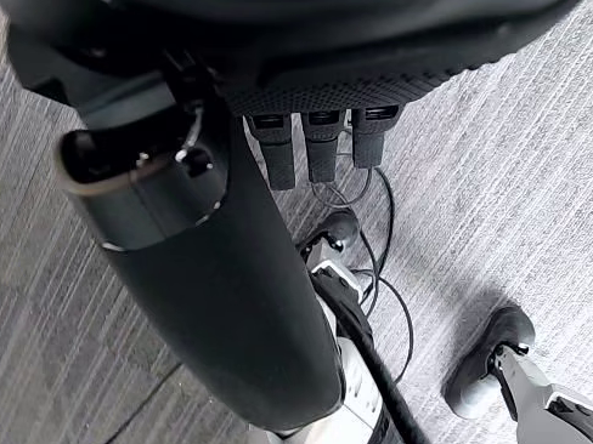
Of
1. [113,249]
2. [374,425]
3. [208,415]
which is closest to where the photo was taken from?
[113,249]

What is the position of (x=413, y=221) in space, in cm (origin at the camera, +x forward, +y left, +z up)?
(59.0, -18.6, 0.1)

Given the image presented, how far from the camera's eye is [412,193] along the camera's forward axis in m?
0.584

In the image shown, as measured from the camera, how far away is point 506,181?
564 mm

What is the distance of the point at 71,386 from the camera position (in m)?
0.700

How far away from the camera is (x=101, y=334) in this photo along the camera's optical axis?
2.195ft

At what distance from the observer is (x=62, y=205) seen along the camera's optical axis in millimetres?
633

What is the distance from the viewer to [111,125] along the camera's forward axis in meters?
0.060

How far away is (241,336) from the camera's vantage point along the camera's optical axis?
0.077 meters

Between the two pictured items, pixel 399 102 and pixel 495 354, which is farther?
pixel 495 354

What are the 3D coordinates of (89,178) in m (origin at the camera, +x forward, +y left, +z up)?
(0.060, 0.035, 0.007)

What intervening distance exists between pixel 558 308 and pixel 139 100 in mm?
704

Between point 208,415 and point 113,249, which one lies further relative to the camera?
point 208,415

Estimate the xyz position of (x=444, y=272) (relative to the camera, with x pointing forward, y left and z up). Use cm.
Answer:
(59.8, -23.7, -8.1)

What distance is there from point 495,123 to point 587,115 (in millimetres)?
123

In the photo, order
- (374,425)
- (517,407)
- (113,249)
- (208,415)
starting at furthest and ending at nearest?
(208,415) → (517,407) → (374,425) → (113,249)

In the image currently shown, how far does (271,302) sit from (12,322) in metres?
0.837

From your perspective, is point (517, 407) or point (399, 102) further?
point (517, 407)

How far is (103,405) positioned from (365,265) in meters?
0.571

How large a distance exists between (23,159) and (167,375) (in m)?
0.459

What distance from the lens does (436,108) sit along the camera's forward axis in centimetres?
56.2

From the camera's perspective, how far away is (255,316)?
0.252ft

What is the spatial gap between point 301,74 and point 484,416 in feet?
2.412
